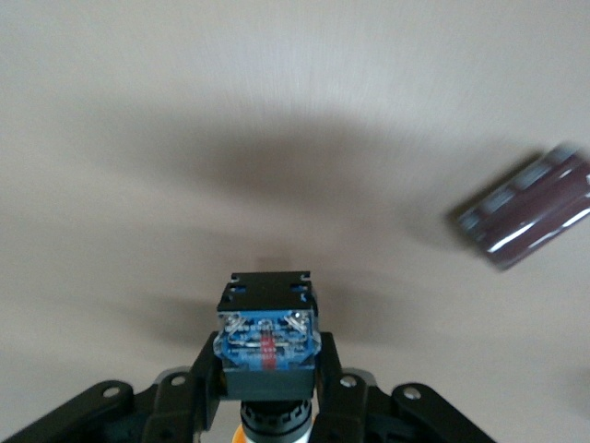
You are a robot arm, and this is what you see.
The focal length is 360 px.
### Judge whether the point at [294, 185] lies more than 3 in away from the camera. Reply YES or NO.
YES

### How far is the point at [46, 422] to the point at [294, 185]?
They're about 4.8 in apart.

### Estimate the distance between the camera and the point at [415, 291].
Roughly 7.0 in from the viewpoint.

